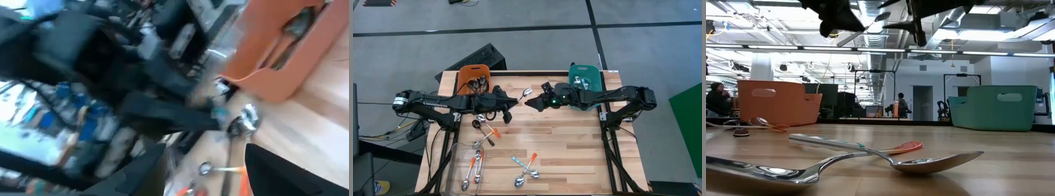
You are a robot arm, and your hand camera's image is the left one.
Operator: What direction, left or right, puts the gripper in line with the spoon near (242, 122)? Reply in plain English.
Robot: The lateral correction needed for the spoon near (242, 122) is to the right.
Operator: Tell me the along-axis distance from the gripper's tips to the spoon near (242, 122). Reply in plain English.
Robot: Looking down the gripper's axis, the fingertips are behind the spoon near (242, 122) by 35.8 cm.
